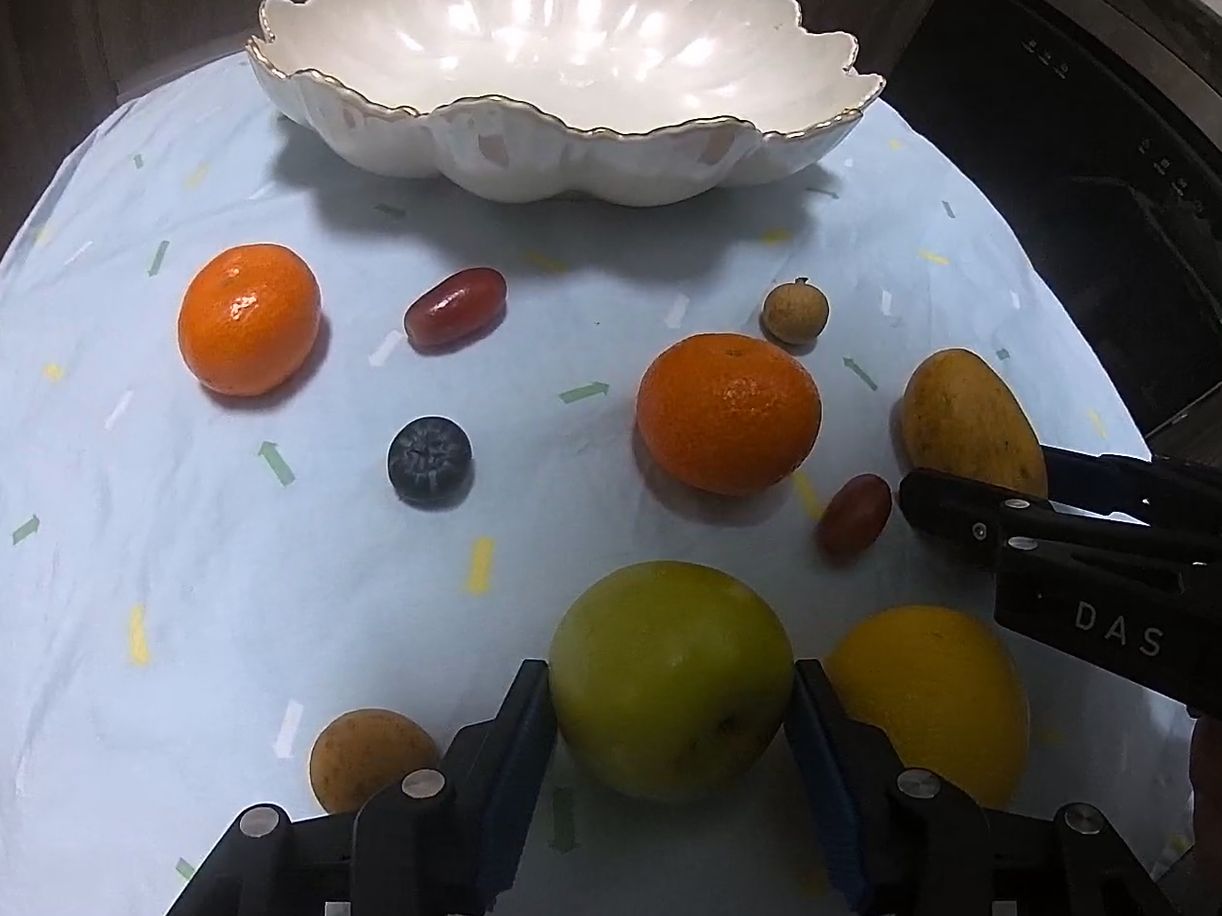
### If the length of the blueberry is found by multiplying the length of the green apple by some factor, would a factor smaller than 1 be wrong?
no

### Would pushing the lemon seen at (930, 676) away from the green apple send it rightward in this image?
yes

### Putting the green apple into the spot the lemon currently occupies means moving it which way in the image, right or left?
right

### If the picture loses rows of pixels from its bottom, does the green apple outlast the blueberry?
no

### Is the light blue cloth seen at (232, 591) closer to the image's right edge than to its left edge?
no

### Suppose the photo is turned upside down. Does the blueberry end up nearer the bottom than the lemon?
yes

